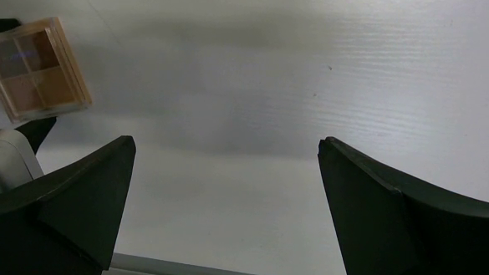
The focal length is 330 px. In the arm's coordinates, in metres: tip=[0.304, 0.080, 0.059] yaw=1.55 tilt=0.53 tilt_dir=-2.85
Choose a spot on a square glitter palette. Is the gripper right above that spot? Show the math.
Square glitter palette: pixel (29, 61)
Where the gripper would land: (246, 88)
Offset right in the picture ≈ -0.152 m
Offset up in the picture ≈ 0.015 m
Picture right, in the arm's axes = (cos(yaw), sin(yaw)) = (cos(1.55), sin(1.55)) = (0.021, 1.000)
Picture up, in the arm's axes = (-sin(yaw), cos(yaw)) = (-1.000, 0.021)
Move = offset right * picture right + offset up * picture up = -0.152 * (0.021, 1.000) + 0.015 * (-1.000, 0.021) = (-0.018, -0.152) m
New position = tip + move = (0.304, 0.080) + (-0.018, -0.152) = (0.286, -0.072) m
Distance to move = sqrt((-0.018)^2 + (-0.152)^2) = 0.153 m
Lined up (within 0.02 m)? 0.153 >= 0.02, so no
